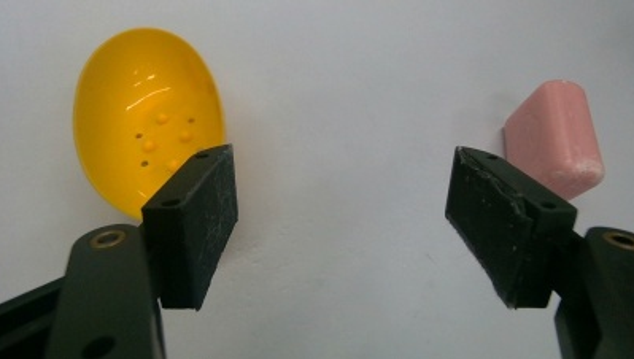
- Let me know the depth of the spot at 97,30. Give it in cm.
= 27.6
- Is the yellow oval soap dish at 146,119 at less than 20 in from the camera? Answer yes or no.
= yes
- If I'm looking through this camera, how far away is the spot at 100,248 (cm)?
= 7.0
